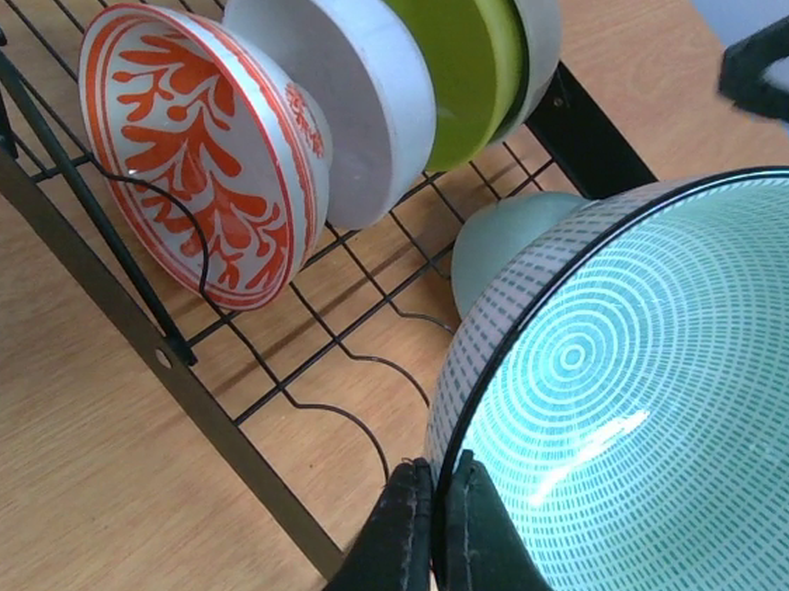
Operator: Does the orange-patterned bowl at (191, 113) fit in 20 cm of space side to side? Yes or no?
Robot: Yes.
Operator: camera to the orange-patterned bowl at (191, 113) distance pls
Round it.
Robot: Approx. 24 cm.
